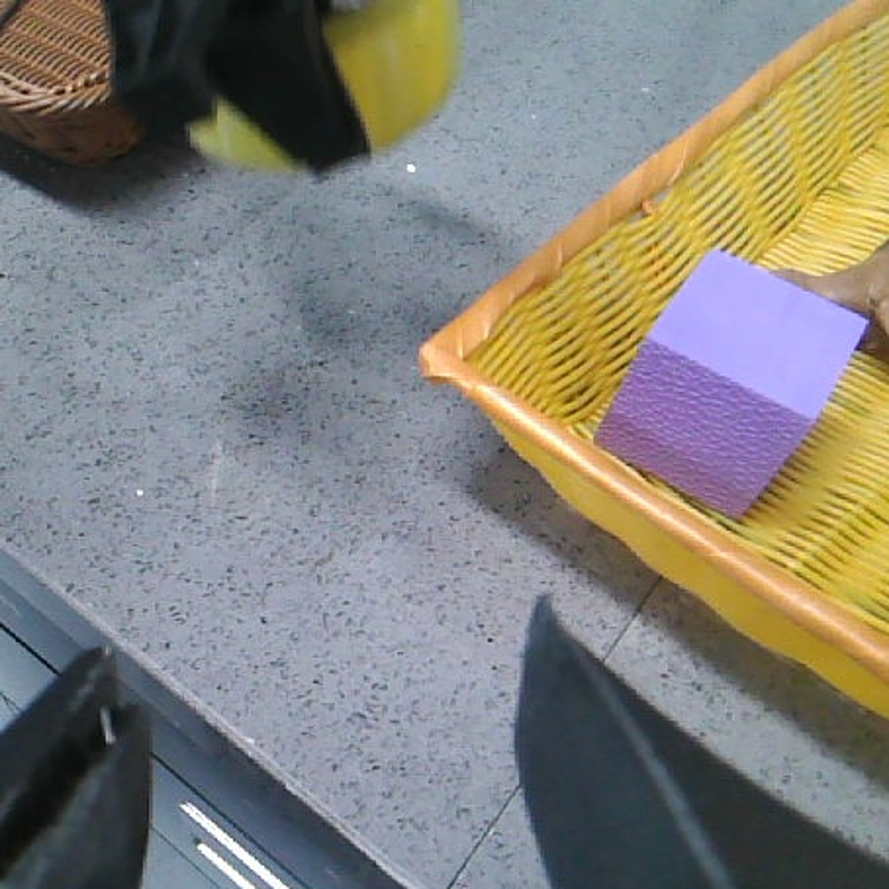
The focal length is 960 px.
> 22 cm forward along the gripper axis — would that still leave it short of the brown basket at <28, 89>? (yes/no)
yes
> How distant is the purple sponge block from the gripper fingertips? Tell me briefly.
Something like 24.9 cm.
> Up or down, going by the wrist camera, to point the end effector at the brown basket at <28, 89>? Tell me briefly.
Up from the camera's view.
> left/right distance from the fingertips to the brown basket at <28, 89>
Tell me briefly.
Around 13.2 cm left.
